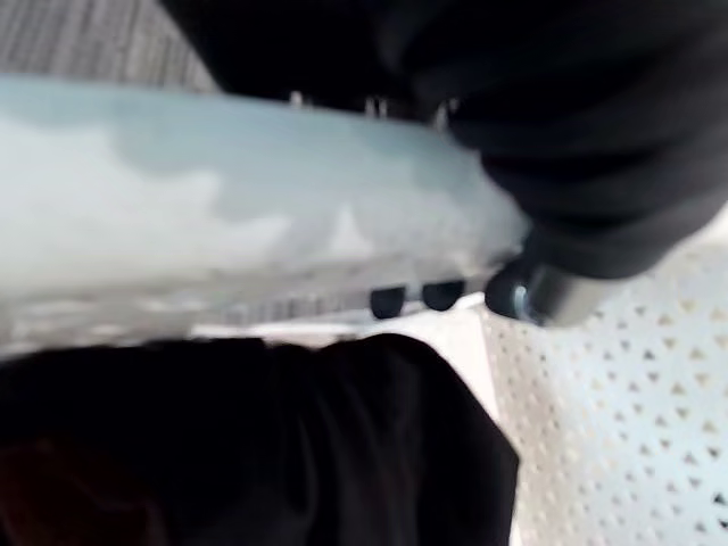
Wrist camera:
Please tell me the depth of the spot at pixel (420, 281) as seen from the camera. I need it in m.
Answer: 0.087
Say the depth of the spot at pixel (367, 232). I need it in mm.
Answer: 64
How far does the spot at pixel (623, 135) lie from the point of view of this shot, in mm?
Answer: 47
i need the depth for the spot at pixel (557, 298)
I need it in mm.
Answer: 78
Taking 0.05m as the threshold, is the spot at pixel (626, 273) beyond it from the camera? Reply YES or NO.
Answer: YES
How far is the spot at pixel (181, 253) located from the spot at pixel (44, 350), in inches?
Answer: 2.4
